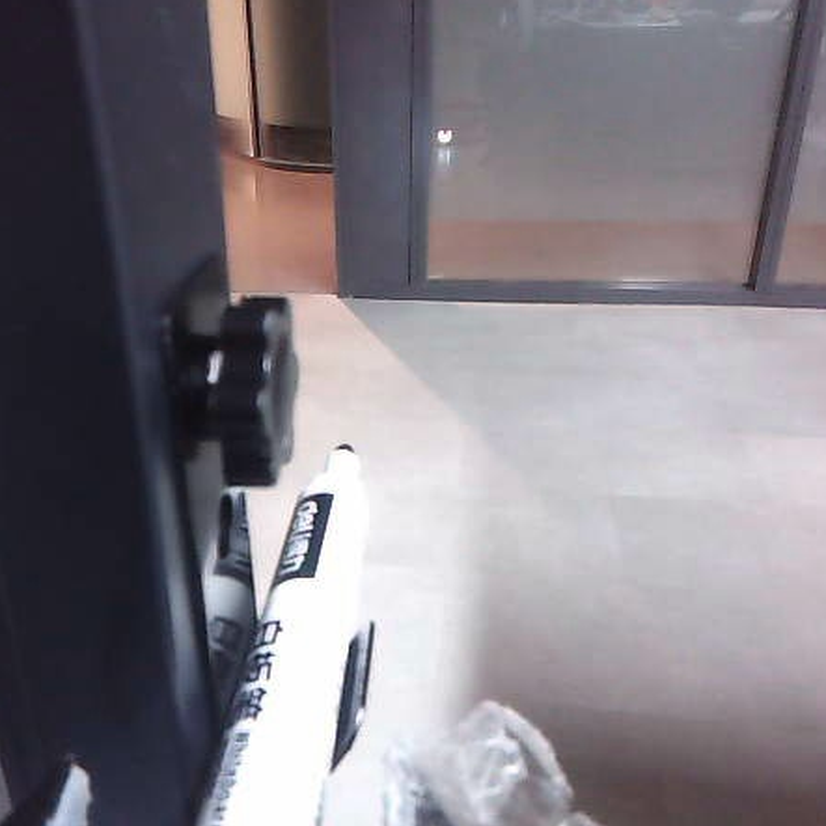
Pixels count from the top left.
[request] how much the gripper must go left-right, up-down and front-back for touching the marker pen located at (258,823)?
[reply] right 0.002m, down 0.009m and back 0.001m
